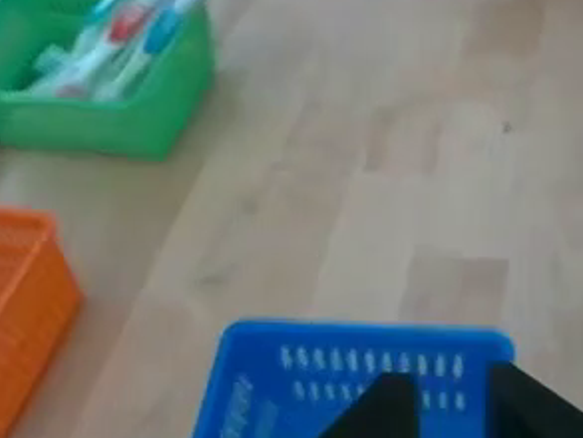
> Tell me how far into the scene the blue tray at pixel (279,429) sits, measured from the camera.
Around 274 millimeters
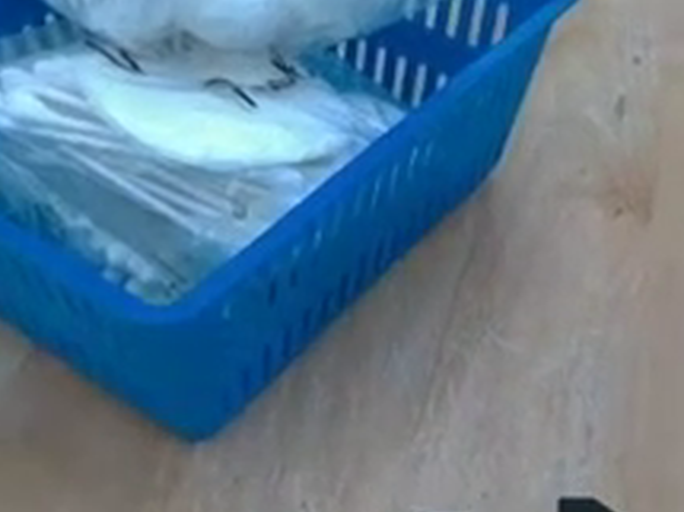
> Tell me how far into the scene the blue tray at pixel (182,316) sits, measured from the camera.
Around 179 millimeters
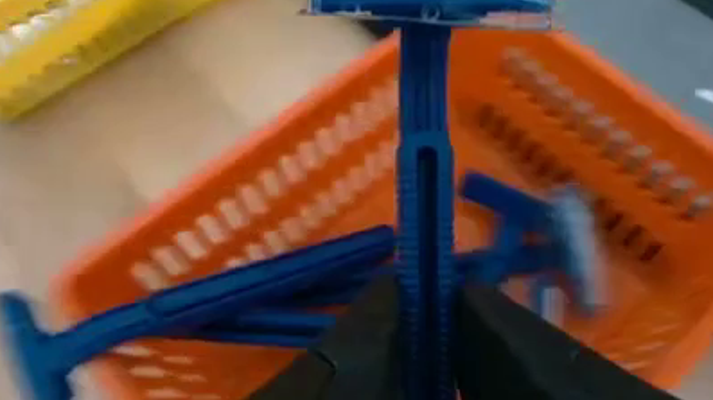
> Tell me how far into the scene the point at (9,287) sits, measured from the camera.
Around 199 millimeters
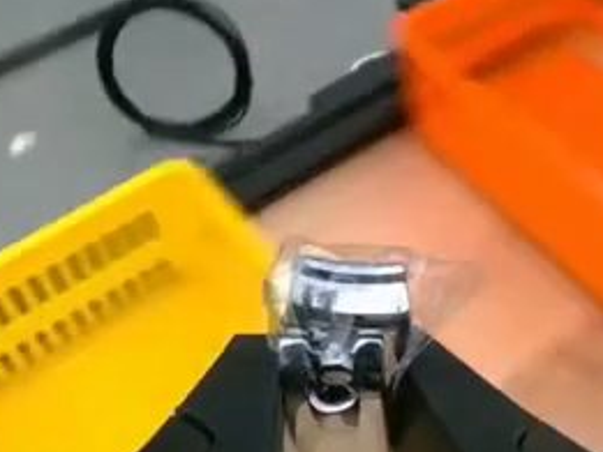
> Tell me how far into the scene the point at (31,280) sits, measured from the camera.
Around 239 millimeters
